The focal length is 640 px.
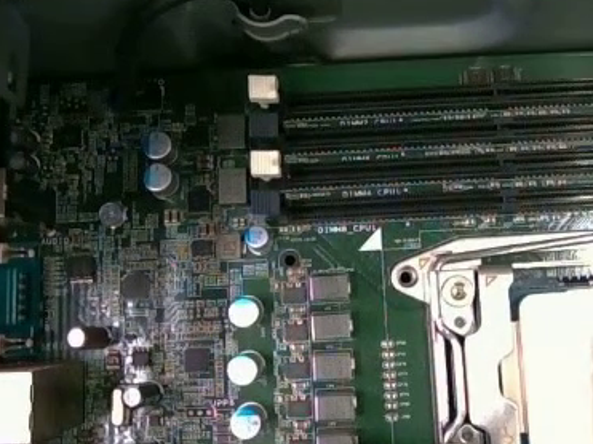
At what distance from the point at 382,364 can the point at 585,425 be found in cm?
5.4

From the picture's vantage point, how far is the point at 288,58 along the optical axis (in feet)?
0.604

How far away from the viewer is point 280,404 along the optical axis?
0.171 m

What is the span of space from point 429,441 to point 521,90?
101 mm

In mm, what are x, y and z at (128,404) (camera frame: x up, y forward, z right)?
(-47, 164, -42)

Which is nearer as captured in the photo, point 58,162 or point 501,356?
point 501,356

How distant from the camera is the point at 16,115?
191mm

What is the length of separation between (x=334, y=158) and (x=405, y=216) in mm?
25

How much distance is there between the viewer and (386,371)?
17.0 cm

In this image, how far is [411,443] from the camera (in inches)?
6.55

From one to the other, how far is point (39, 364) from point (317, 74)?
4.23 inches

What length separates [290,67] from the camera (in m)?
0.186

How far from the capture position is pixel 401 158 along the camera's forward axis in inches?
6.96

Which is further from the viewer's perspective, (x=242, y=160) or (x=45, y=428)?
(x=242, y=160)

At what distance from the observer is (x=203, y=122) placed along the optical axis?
18.5cm

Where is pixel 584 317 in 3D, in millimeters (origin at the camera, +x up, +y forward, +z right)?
(-25, 159, 75)

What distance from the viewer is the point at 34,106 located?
191mm

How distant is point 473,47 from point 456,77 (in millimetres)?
10

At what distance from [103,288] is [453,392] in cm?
10.0

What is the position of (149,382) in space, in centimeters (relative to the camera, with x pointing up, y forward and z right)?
(-4.4, 17.6, -4.0)
